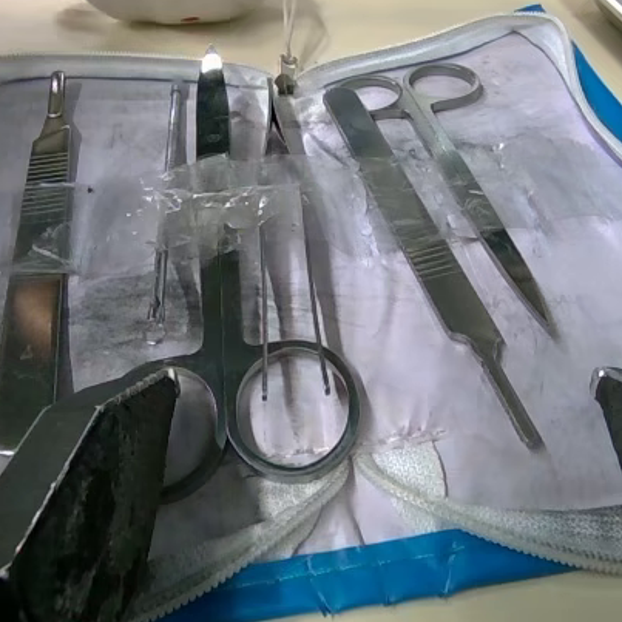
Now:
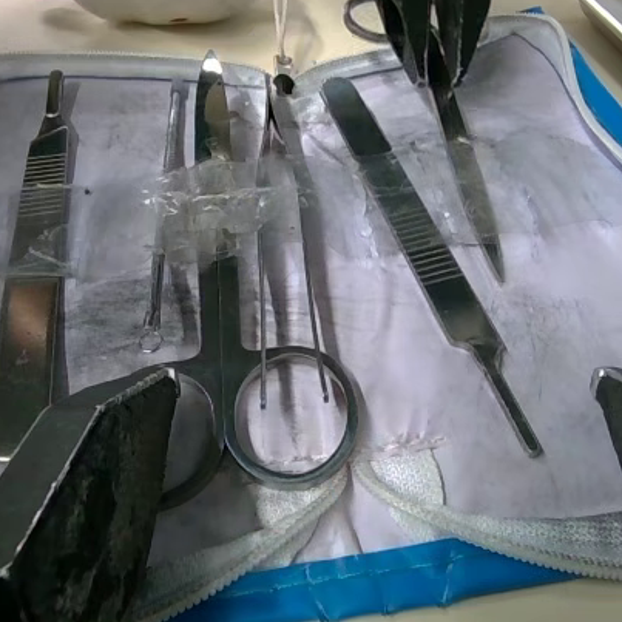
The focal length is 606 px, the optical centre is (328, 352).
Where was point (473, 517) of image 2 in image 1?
[475, 508]
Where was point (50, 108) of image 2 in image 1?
[52, 109]
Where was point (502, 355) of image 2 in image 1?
[501, 350]
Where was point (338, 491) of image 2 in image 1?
[340, 483]
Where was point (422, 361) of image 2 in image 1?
[423, 356]
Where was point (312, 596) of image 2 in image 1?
[314, 587]
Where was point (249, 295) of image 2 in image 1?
[251, 291]
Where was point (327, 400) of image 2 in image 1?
[329, 393]
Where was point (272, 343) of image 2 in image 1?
[274, 338]
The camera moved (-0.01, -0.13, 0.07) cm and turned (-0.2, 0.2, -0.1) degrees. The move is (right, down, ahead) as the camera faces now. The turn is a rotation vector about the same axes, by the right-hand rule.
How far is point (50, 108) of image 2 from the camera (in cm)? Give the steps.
Match in image 1: (52, 109)
Lens distortion: small
Corrected for the turn = (52, 109) rotated by (0.2, -0.2, 0.1) degrees = (49, 106)
Disparity in y = 106 - 108 = -2 px, too small to triangulate
Estimated depth ≈ 17.1 cm
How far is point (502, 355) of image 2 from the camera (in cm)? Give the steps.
Match in image 1: (501, 350)
Lens distortion: small
Corrected for the turn = (501, 350) rotated by (0.2, -0.2, 0.1) degrees = (499, 348)
Disparity in y = 348 - 355 = -7 px, too small to triangulate
Estimated depth ≈ 11.3 cm
